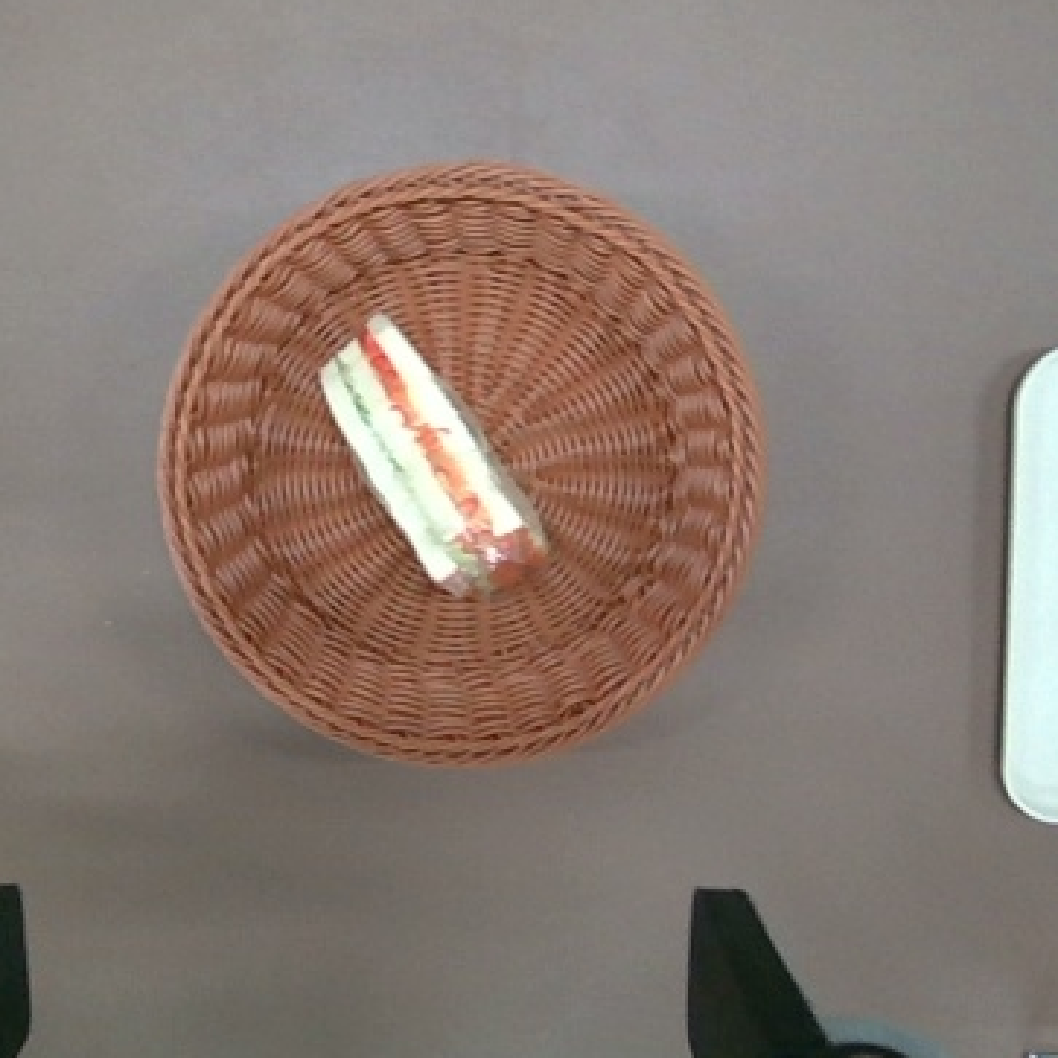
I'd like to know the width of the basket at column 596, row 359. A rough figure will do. 293 mm
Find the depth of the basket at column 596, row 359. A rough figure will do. 582 mm
